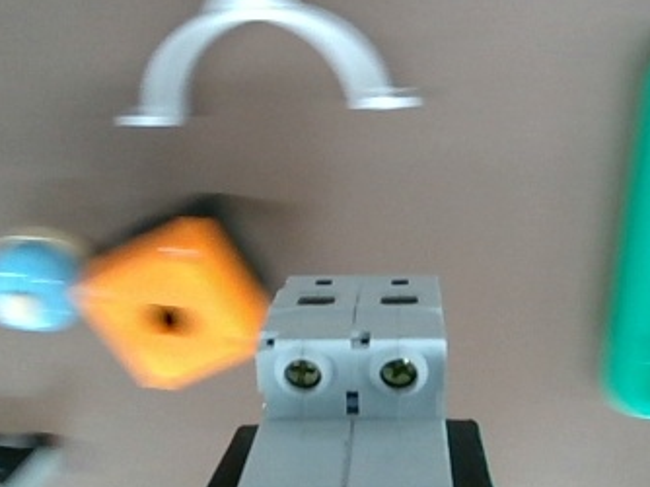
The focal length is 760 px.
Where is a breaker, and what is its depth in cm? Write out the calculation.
Pixel: (347, 480)
Endpoints: (246, 463), (448, 463)
Apparent span = 448 - 246 = 202 px
Real span ~ 3.7 cm
Depth = focal length * real span / apparent span = 760 * 3.7 / 202 = 13.9 cm
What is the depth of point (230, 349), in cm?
42.4
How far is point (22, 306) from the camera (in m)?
0.443
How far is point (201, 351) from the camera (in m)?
0.426
